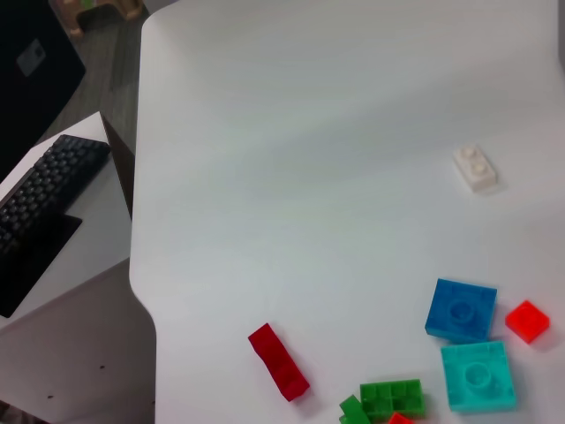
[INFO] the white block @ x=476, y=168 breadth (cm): 2
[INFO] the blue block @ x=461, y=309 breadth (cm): 3
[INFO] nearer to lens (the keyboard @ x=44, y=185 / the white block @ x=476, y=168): white block
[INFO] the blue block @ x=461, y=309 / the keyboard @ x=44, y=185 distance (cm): 72
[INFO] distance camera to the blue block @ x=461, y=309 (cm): 29
